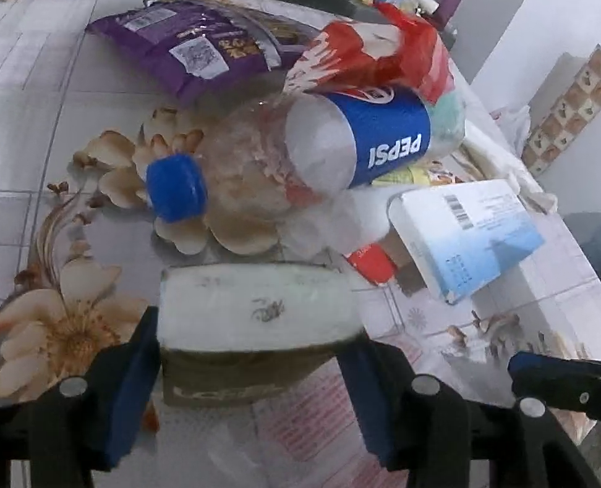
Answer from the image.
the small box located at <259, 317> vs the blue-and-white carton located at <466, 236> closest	The small box.
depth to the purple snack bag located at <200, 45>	197 mm.
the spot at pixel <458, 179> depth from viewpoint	322 mm.
